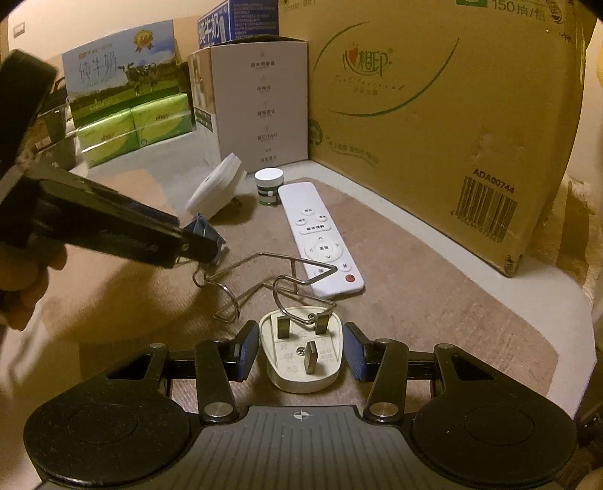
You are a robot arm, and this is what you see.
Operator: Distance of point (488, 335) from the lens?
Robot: 16.8cm
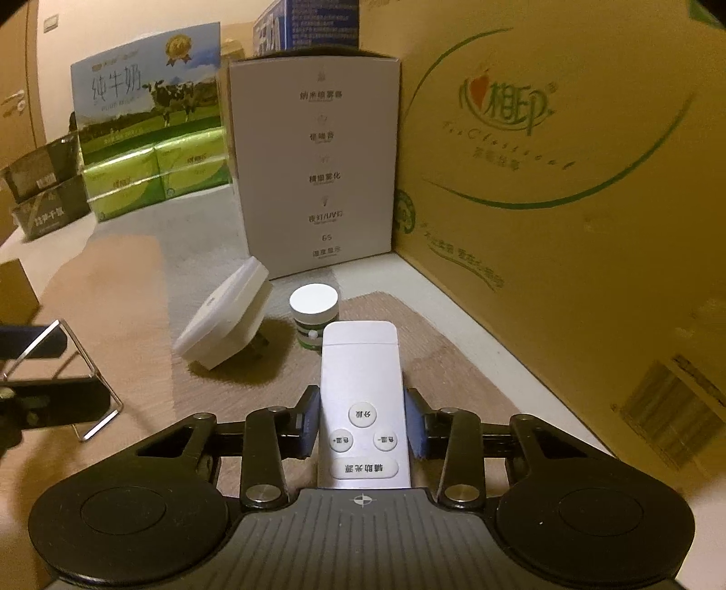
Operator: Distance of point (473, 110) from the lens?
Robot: 17.2cm
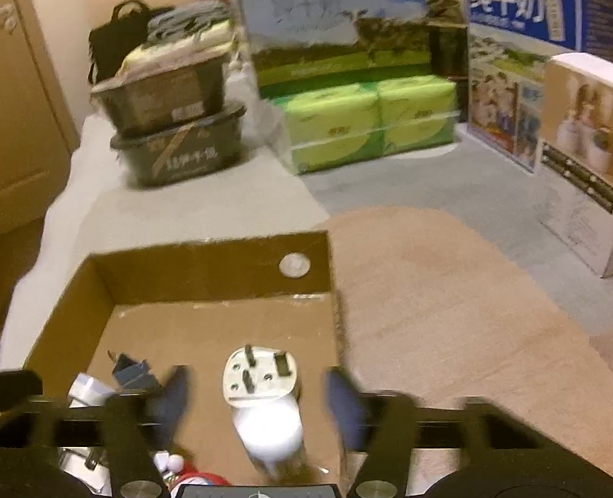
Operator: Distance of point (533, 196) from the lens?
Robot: 40.4cm
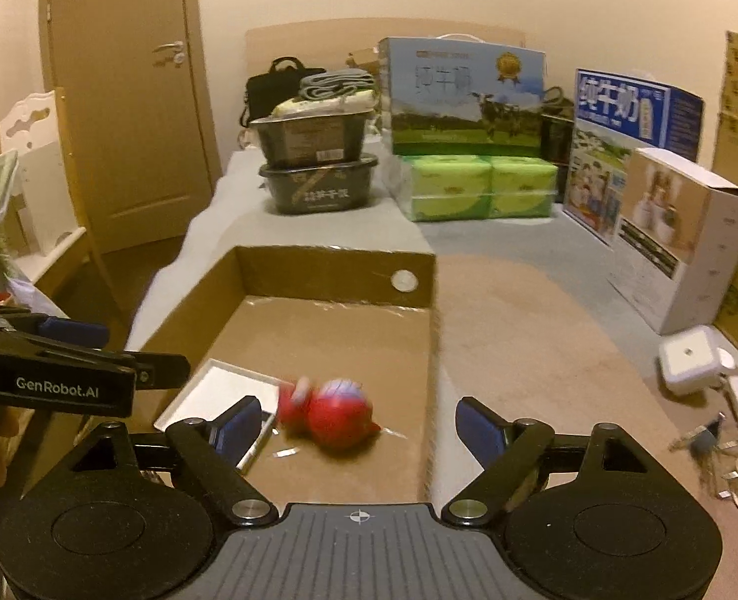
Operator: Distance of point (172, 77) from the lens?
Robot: 132.2cm
